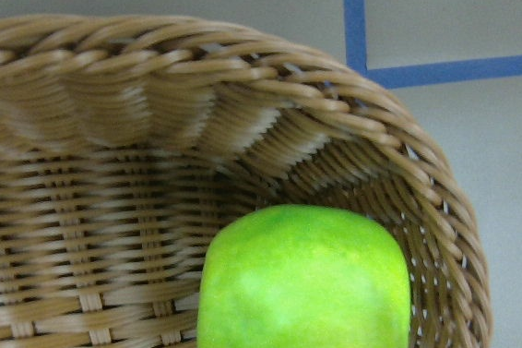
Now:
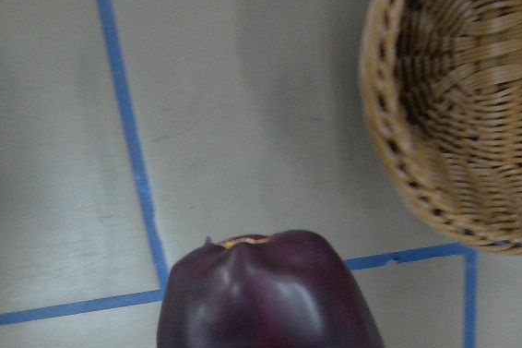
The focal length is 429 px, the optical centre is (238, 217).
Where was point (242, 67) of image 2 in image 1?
out of view
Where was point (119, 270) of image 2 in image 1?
out of view
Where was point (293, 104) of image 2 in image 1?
out of view
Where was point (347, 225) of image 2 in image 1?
out of view
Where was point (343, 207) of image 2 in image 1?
out of view
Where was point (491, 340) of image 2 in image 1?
out of view
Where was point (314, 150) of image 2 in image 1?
out of view
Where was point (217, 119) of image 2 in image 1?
out of view
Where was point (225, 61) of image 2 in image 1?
out of view
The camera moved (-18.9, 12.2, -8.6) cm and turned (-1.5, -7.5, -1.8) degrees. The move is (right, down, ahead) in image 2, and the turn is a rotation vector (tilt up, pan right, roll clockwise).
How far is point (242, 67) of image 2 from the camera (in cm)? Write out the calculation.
Match in image 1: out of view, so can't triangulate
Estimated depth ≈ 28.5 cm
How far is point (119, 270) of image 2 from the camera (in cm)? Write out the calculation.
Match in image 1: out of view, so can't triangulate
Estimated depth ≈ 31.9 cm
